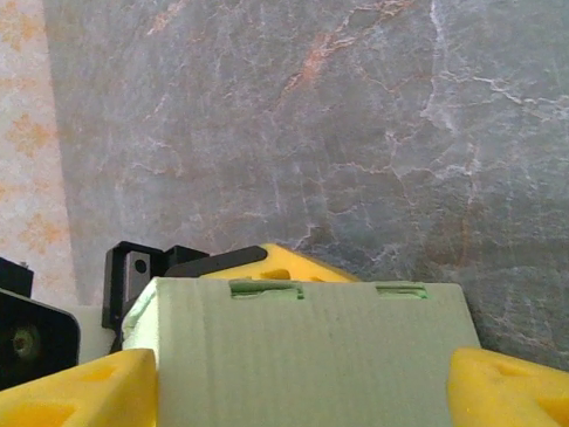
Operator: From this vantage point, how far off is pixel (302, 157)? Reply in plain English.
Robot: Along the camera's viewing axis, pixel (302, 157) is 20.7 centimetres out.
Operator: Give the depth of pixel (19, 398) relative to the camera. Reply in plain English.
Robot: Pixel (19, 398) has a depth from the camera of 7.5 centimetres.
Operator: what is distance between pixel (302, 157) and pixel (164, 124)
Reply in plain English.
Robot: distance from pixel (302, 157) to pixel (164, 124) is roughly 15.8 centimetres
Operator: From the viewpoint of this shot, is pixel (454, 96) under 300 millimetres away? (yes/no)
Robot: yes
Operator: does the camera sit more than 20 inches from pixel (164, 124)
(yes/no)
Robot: no
